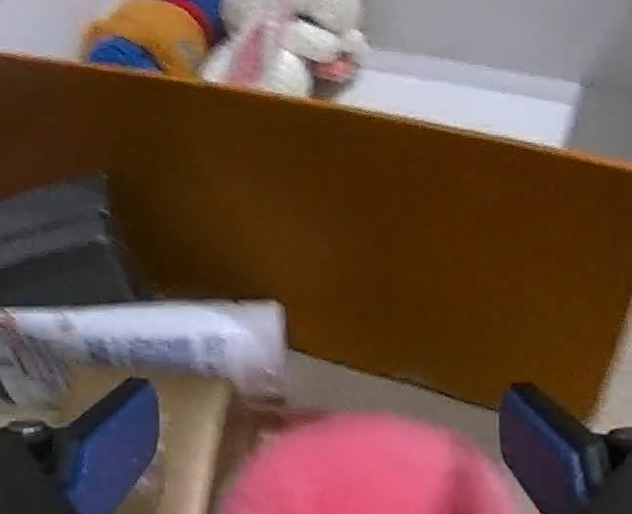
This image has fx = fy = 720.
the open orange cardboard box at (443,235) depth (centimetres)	21
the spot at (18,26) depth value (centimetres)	33
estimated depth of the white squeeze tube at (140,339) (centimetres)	24
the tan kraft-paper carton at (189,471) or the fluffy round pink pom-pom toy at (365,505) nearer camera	fluffy round pink pom-pom toy
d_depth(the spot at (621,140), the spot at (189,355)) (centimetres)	10
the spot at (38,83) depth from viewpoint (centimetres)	24
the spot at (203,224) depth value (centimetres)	25
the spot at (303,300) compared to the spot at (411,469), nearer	spot at (411,469)
